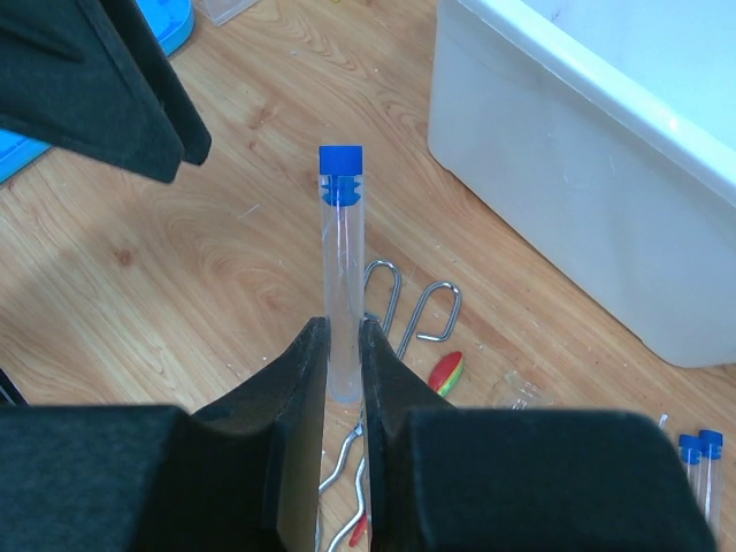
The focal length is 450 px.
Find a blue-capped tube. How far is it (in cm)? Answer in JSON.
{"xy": [340, 161], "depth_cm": 12.5}
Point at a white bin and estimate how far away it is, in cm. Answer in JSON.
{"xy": [583, 114], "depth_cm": 22.0}
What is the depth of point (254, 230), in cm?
36.4
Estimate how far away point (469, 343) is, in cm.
33.0
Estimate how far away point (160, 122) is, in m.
0.12
